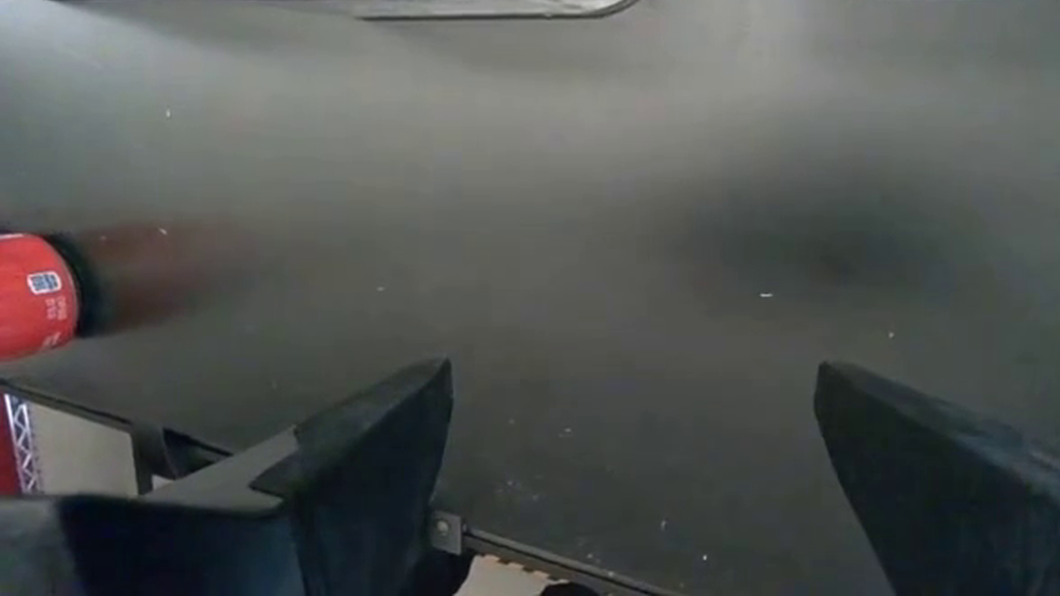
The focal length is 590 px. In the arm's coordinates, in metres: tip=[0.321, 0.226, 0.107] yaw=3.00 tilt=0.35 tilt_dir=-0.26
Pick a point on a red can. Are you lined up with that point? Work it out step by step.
Red can: at (38, 282)
Spot straight below the gripper: (715, 238)
Error right in the picture ~ -0.337 m
Error up in the picture ~ -0.047 m
Picture right, in the arm's axes = (cos(yaw), sin(yaw)) = (cos(3.00), sin(3.00)) = (-0.990, 0.141)
Picture up, in the arm's axes = (-sin(yaw), cos(yaw)) = (-0.141, -0.990)
Move = error right * picture right + error up * picture up = -0.337 * (-0.990, 0.141) + (-0.047) * (-0.141, -0.990) = (0.340, -0.001) m
Target = tip + move = (0.321, 0.226) + (0.340, -0.001) = (0.661, 0.225) m
Distance to move = sqrt(0.340**2 + (-0.001)**2) = 0.340 m
Lined up (within 0.02 m)? 0.340 >= 0.02, so no
